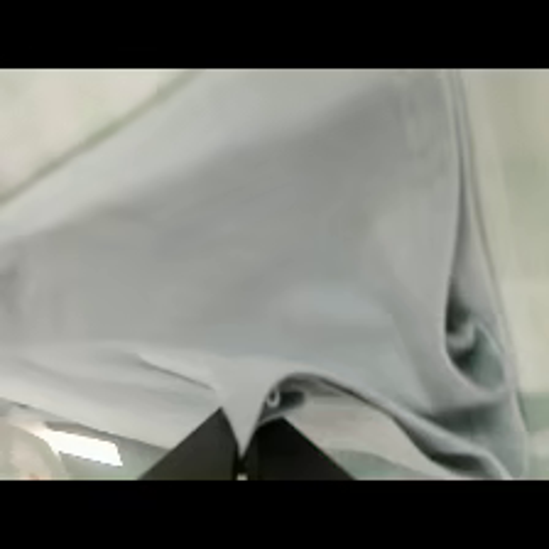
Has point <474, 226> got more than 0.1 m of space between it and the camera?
Yes
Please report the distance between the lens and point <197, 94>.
Around 27.0 cm
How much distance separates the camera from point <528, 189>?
Around 18.9 cm
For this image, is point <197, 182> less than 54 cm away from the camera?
Yes
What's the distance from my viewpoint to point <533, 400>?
Around 21.2 cm
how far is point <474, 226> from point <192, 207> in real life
Around 13.9 cm
